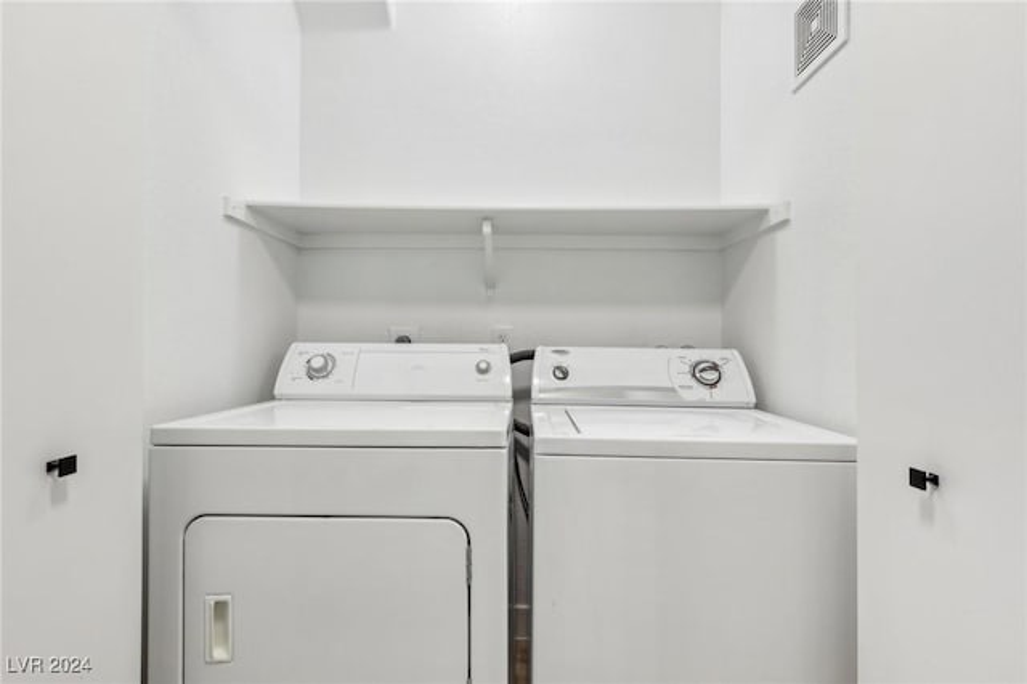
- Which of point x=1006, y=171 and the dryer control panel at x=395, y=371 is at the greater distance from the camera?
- For point x=1006, y=171 versus the dryer control panel at x=395, y=371, the deeper object is the dryer control panel at x=395, y=371.
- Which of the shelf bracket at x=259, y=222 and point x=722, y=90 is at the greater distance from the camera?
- For the shelf bracket at x=259, y=222 versus point x=722, y=90, the deeper object is point x=722, y=90.
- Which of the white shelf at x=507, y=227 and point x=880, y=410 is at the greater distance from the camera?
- For the white shelf at x=507, y=227 versus point x=880, y=410, the deeper object is the white shelf at x=507, y=227.
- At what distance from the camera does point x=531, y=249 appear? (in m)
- In camera coordinates, point x=531, y=249 has a depth of 1.84 metres.
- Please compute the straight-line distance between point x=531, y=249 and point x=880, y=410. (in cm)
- Point x=531, y=249 and point x=880, y=410 sit about 112 centimetres from each other.
